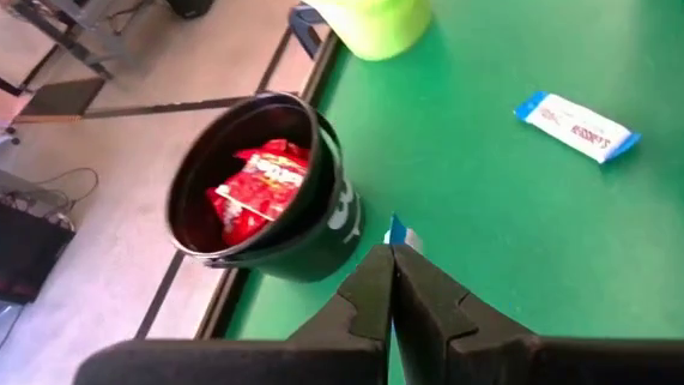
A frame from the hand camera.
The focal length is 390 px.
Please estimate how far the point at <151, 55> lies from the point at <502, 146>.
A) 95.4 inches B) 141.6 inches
B)
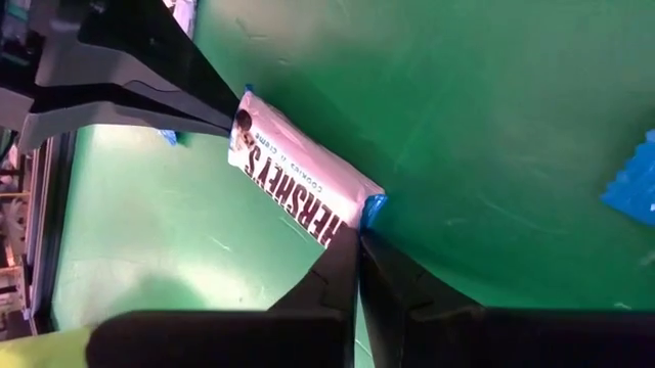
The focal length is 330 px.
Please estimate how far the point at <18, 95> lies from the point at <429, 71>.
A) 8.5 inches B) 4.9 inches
B)
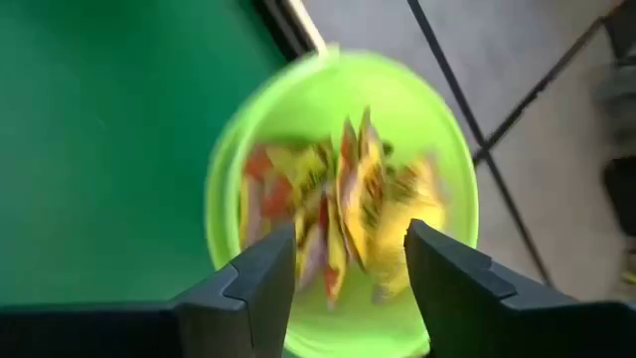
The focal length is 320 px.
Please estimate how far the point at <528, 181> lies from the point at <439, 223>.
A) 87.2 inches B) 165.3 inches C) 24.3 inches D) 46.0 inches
A)
